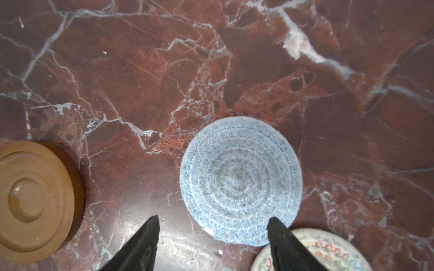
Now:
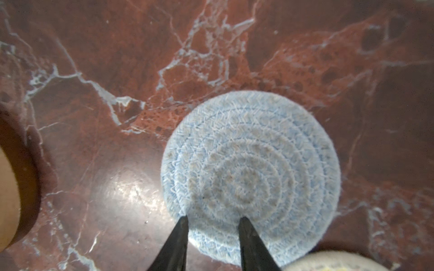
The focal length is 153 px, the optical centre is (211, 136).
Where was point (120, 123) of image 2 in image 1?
[145, 148]
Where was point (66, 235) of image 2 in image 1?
[101, 238]
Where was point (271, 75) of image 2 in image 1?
[240, 110]
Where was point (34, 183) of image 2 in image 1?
[83, 196]
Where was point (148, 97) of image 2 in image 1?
[164, 129]
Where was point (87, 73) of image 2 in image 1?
[125, 117]
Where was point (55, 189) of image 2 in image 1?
[97, 200]
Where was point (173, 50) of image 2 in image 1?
[180, 100]
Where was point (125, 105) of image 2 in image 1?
[149, 135]
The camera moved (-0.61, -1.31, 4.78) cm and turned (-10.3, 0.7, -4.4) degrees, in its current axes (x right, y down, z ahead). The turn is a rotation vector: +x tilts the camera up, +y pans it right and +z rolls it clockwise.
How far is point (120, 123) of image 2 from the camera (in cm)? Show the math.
In image 1: (145, 148)
Lens distortion: small
Corrected for the turn = (145, 148) rotated by (10.3, -0.7, 4.4) degrees = (143, 115)
Shift in x = 143 - 120 = 23 px
Pixels from centre = 143 - 211 = -68 px
Depth = (focal length * move right - pixels from centre * move ahead) / shift = (153 * (-0.61) - (-68) * 4.78) / 23 = (-93.33 - (-325.04)) / 23 = 231.71 / 23 = 10.1 cm
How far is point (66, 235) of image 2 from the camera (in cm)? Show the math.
In image 1: (101, 238)
Lens distortion: small, but non-square pixels can throw off triangulation
Depth by eye ~ 11.6 cm
